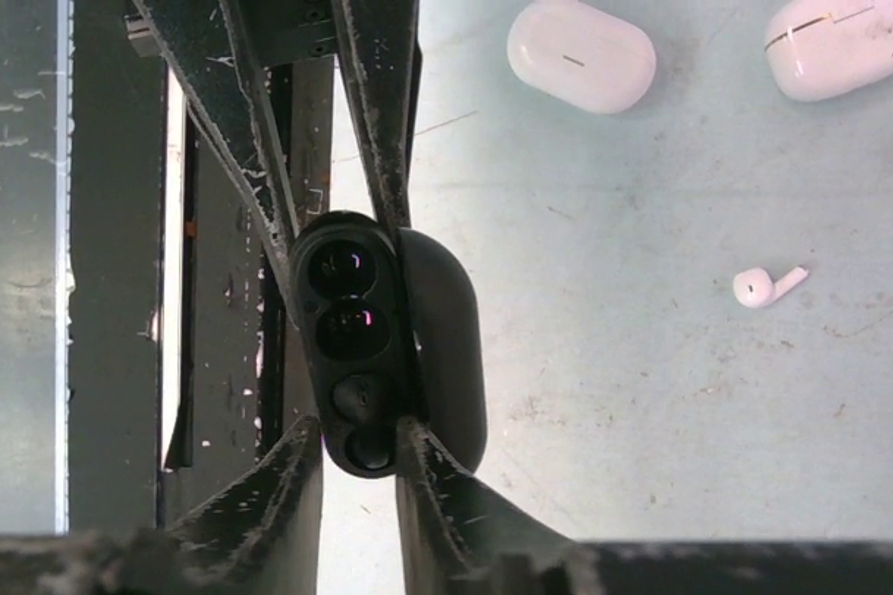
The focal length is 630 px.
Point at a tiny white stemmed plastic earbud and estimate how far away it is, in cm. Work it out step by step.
Location: (758, 289)
Opposite edges: (733, 288), (795, 286)
Span in pixels = √((795 - 733)² + (288 - 286)²) = 62 px
Real span ≈ 2.8 cm
Distance = focal length × real span / span in pixels = 630 × 2.8 / 62 = 28.5 cm
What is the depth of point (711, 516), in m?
0.30
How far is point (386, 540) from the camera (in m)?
0.33
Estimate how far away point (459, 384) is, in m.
0.13
